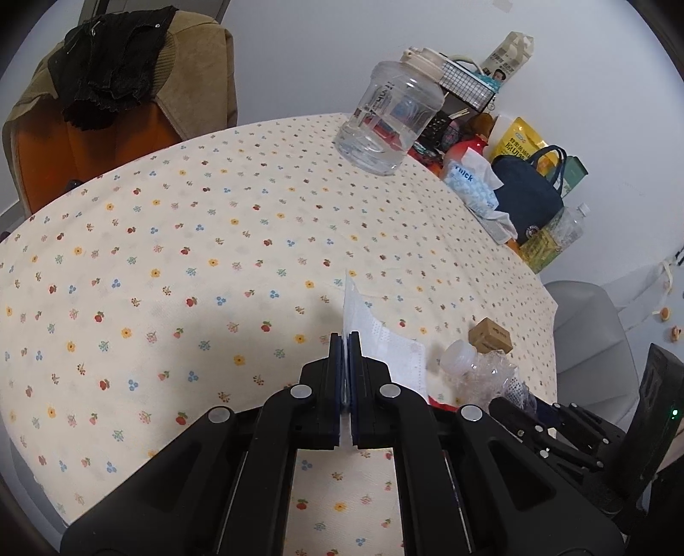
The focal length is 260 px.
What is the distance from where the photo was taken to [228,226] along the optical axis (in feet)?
0.692

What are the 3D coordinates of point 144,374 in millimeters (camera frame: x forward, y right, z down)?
(117, -119, 60)

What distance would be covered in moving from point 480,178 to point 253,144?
472 mm

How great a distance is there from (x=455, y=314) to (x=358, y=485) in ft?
0.694

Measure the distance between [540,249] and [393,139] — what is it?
0.462 meters

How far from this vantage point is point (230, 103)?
421 mm

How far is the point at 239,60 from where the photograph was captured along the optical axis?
97.3 cm

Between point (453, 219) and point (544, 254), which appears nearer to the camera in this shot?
point (453, 219)

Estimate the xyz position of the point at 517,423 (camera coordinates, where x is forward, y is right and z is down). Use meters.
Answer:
(0.133, 0.124, 0.105)

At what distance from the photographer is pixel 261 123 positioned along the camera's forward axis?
1.114ft

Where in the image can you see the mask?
[385,347]

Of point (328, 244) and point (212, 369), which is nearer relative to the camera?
point (212, 369)

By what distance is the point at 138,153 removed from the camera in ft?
1.247

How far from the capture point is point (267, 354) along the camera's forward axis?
16.5cm

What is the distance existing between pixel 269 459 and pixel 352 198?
309mm

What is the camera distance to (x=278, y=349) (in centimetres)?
17.1

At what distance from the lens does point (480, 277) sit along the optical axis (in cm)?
36.6
